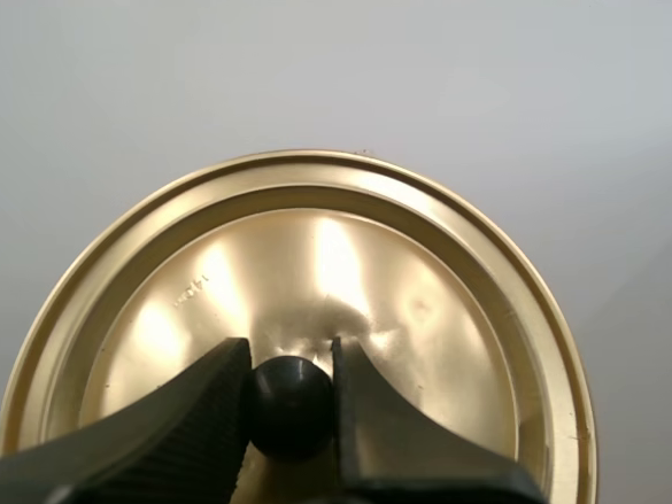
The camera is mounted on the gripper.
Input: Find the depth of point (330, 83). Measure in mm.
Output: about 520mm
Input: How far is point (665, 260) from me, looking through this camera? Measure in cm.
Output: about 54.8cm
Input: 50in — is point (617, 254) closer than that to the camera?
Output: yep
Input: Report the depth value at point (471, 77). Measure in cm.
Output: about 52.9cm
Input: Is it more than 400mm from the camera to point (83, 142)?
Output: yep
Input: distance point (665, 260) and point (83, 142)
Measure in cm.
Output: about 70.1cm
